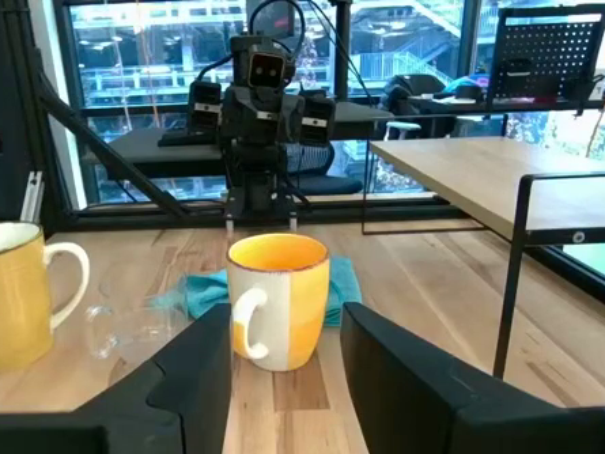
(1) From the camera's view, can you rule out the orange glazed mug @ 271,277 being to the left of the pale handle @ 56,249?
Solution: yes
(2) Could the gripper sweep through the whole right half of the photo and hit the part of the teal cloth @ 204,287?
Solution: no
(3) If a detector's box slid from the orange glazed mug onto the pale handle by mistake, did it slide right or left?
Solution: left
(4) Which half of the picture would contain the part of the teal cloth @ 204,287, left or right, after a flip that keeps the top and bottom edges where they are?
Solution: right
